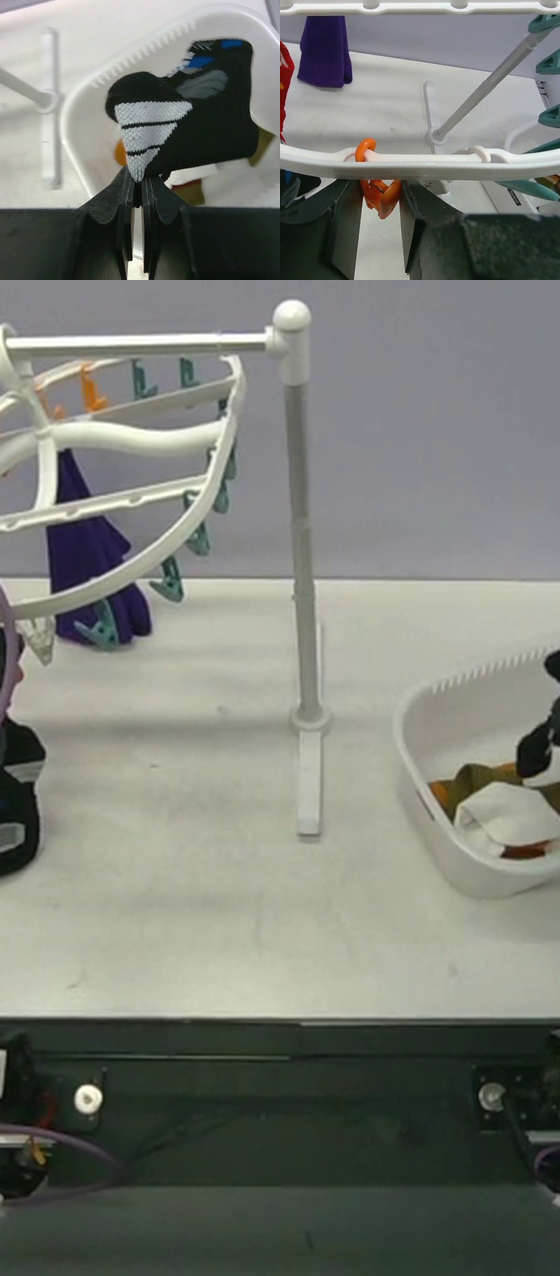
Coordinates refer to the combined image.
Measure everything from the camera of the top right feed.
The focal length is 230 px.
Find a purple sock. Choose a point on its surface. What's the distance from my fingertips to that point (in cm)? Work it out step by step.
Where the fingertips would meet: pixel (380, 168), depth ≈ 14.9 cm
Purple sock: pixel (325, 50), depth ≈ 54.1 cm
Ahead = object depth − fingertip depth = 54.1 − 14.9 = 39.2 cm
Right of the fingertips ≈ -14.4 cm
Down from the fingertips ≈ -23.7 cm
Straight-line distance = √(ahead² + right² + down²) = √(39.2² + (-14.4)² + (-23.7)²) = 48.0 cm
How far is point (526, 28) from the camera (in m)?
0.672
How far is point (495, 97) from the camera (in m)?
0.808
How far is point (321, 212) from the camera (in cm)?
7.3
